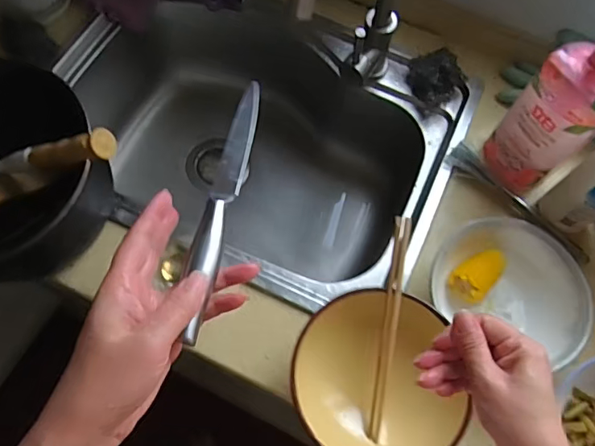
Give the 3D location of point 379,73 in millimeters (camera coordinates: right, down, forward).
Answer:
(119, -217, 725)

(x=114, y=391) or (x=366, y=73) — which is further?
(x=366, y=73)

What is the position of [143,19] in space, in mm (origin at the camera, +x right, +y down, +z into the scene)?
(-231, -305, 751)

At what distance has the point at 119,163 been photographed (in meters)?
0.866

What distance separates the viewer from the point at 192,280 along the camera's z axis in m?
0.332

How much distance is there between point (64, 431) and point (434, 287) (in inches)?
15.37

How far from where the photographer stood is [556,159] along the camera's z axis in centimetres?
58.2

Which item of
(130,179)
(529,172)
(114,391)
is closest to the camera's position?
(114,391)

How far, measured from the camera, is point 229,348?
1.859 ft

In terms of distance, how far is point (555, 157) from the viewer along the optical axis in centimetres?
58.0

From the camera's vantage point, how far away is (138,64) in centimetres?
80.5

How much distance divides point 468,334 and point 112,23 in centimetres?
65.5

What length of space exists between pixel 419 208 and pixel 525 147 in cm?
14.5

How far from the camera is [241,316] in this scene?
0.579 metres

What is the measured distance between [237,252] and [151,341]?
328 millimetres

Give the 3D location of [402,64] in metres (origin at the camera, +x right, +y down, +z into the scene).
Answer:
(0.151, -0.226, 0.713)

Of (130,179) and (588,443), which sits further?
(130,179)

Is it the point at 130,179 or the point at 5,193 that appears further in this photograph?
the point at 130,179

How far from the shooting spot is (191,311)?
1.034ft

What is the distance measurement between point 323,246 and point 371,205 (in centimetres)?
10.5

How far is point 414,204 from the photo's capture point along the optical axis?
65.9 cm

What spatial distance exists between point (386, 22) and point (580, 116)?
26.4 centimetres

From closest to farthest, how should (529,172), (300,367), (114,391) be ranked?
1. (114,391)
2. (300,367)
3. (529,172)
